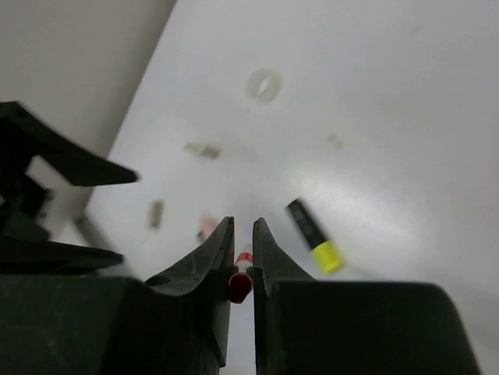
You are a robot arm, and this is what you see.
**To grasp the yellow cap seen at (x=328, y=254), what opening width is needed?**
2.9 centimetres

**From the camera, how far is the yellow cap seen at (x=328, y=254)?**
37.5 centimetres

